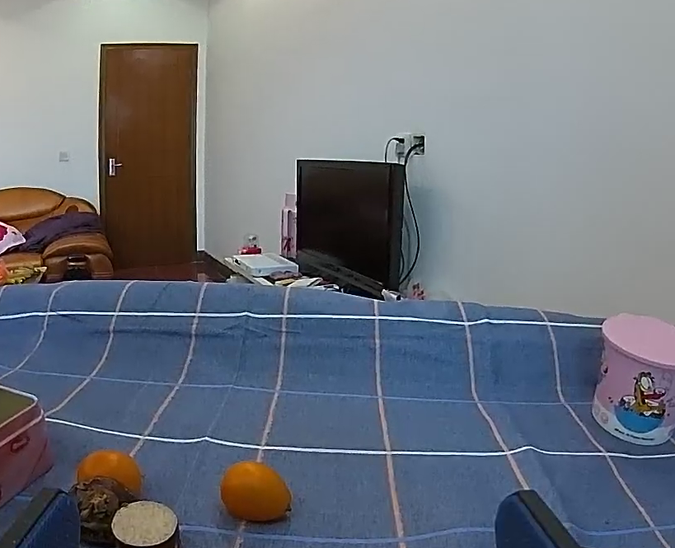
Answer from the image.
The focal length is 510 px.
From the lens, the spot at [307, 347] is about 18.6 inches away.
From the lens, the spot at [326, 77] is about 92.8 inches away.
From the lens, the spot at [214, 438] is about 13.5 inches away.
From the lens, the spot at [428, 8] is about 65.0 inches away.
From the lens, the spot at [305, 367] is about 18.0 inches away.
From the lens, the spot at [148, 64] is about 159.0 inches away.
